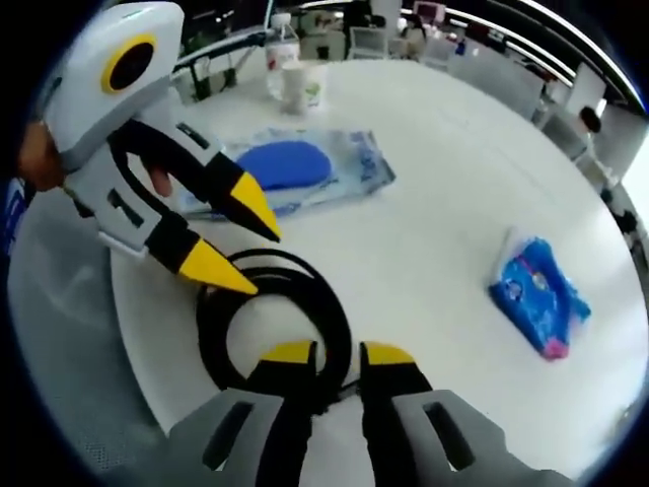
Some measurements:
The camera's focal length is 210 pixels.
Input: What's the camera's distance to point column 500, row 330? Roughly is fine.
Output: Roughly 13 cm
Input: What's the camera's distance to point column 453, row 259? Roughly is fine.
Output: Roughly 16 cm
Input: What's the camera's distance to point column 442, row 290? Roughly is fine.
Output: Roughly 15 cm
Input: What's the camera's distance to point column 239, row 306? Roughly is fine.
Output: Roughly 14 cm
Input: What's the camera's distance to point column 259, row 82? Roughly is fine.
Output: Roughly 41 cm
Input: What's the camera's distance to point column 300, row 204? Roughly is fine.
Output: Roughly 18 cm
